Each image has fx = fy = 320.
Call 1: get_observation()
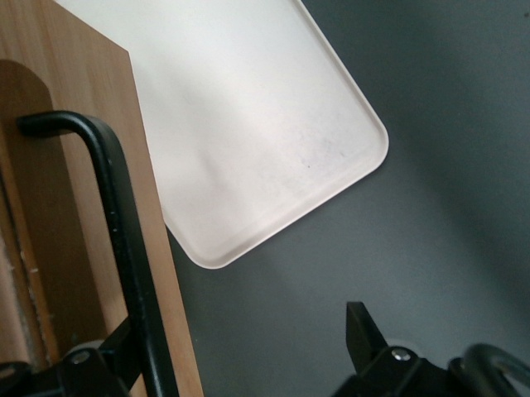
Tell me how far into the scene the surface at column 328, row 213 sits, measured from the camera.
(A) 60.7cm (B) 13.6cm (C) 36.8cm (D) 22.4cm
(C)
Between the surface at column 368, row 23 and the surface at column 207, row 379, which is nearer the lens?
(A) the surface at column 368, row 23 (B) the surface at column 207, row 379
(A)
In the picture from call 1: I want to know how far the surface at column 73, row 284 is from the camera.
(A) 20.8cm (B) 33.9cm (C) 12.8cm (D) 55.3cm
(C)
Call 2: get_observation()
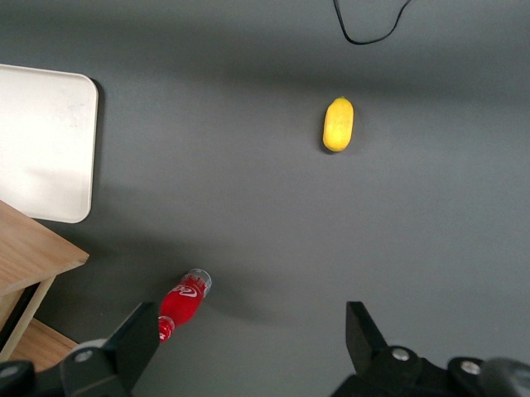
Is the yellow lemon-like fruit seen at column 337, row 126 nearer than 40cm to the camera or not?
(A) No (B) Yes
(A)
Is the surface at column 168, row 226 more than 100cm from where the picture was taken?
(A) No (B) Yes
(A)
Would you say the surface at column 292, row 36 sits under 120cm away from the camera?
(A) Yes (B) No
(A)
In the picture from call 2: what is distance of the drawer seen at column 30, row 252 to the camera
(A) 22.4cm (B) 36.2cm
(B)
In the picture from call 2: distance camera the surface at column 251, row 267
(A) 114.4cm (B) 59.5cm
(B)
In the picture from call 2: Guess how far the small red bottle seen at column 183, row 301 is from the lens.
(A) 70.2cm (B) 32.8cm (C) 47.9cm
(C)
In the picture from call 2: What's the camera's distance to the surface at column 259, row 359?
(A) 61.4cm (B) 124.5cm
(A)
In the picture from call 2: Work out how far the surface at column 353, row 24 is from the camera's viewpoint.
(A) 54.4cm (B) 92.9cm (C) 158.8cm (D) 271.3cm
(A)
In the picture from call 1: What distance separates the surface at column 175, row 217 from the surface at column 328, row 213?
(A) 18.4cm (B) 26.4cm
(A)
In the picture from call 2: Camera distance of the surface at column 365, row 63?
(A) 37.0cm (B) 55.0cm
(B)
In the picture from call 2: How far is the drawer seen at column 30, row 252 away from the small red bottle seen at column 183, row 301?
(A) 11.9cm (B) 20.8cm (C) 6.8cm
(B)
